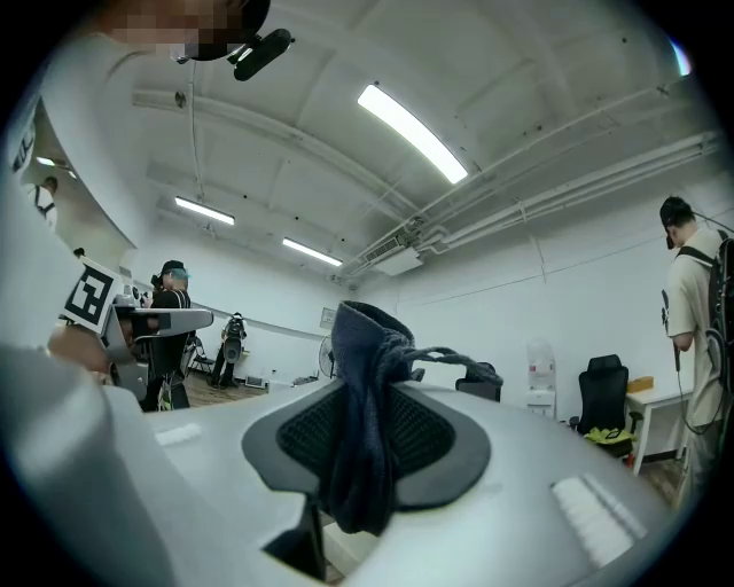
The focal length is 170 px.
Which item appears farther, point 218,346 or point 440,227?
point 218,346

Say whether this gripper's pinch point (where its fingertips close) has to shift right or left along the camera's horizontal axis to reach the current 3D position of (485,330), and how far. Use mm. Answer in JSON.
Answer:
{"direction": "right", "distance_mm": 1605}

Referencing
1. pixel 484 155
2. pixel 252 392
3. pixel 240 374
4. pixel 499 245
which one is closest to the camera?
pixel 484 155

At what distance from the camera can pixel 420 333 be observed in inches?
117.60

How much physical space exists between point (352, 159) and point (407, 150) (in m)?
0.751

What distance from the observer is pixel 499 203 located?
2112 millimetres

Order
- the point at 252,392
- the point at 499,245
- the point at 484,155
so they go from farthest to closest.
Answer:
1. the point at 252,392
2. the point at 499,245
3. the point at 484,155

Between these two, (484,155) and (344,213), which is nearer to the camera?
(484,155)

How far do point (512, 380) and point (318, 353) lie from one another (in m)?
4.184

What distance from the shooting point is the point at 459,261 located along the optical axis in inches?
106.06

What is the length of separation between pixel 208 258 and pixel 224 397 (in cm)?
300.6

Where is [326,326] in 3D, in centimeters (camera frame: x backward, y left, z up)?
(-464.3, 114.6, -92.1)

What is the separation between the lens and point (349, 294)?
5.258 meters

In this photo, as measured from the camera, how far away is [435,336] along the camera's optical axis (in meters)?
2.717

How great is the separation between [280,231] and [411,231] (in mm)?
2700

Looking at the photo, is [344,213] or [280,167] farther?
[344,213]

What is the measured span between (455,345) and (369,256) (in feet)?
7.282

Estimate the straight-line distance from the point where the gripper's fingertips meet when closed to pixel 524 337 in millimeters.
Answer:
2445

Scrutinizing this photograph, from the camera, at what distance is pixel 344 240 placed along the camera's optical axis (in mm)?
3703

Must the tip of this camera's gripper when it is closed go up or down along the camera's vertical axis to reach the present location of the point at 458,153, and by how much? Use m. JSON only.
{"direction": "up", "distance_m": 1.881}

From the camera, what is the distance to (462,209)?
87.02 inches

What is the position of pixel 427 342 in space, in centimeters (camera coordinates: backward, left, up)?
(-280.4, -101.5, -84.5)

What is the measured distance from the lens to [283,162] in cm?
201.4

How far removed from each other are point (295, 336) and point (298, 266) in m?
1.848

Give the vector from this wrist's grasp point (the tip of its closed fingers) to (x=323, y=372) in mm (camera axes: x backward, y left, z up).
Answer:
(-3046, 850, -1499)

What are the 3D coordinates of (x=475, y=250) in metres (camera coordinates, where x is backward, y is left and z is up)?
(-2.474, -1.728, 0.682)

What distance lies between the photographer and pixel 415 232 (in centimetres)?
285.8
